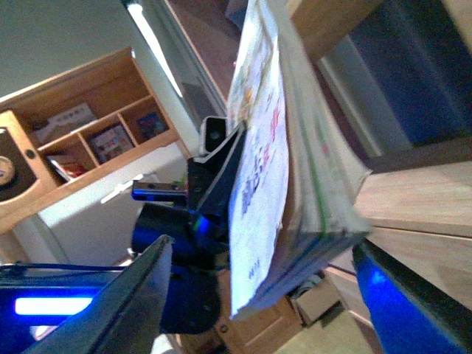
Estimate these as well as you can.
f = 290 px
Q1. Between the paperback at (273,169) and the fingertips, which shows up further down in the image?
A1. the fingertips

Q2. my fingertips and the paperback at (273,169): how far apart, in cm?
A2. 3.1 cm

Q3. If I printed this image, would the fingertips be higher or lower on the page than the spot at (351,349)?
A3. higher

